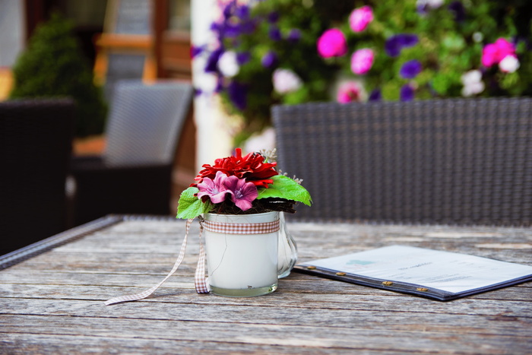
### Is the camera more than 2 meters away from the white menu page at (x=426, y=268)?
no

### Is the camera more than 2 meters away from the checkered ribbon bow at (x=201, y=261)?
no

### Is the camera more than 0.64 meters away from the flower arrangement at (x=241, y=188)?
yes

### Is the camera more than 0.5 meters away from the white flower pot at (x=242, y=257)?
yes

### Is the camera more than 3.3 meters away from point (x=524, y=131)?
no

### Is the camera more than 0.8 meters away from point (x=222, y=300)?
yes

